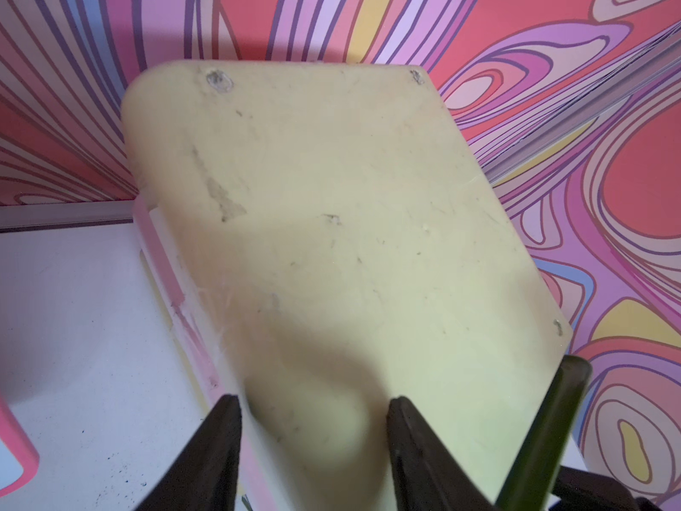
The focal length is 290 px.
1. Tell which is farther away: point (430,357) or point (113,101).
Farther: point (113,101)
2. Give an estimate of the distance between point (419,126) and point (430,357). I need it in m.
Best guess: 0.121 m.
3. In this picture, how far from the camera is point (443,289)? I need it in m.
0.135 m or so.
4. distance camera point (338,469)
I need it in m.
Around 0.085 m.
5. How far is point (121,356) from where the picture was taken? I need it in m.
About 0.237 m from the camera.
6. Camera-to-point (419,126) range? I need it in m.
Maybe 0.170 m.
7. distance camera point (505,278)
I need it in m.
Close to 0.167 m.
